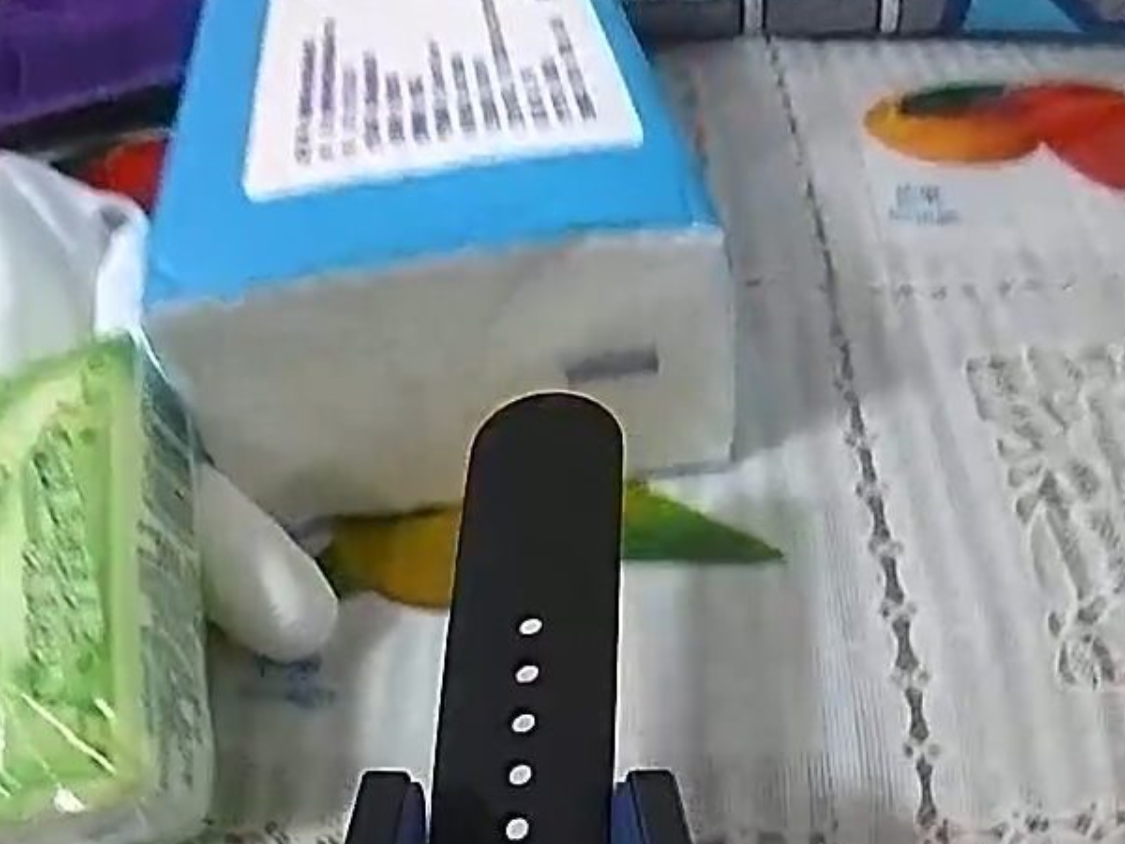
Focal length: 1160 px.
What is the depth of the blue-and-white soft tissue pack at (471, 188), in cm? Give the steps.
Actual size: about 8.8 cm
Opposite edges: (142, 243), (693, 151)
Size in the image = sqrt((693 - 142)^2 + (243 - 151)^2) = 559 px
Depth = focal length * actual size / size in the image = 1160 * 8.8 / 559 = 18.3 cm
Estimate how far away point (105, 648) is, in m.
0.149
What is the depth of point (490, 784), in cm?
11.5
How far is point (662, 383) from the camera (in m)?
0.187
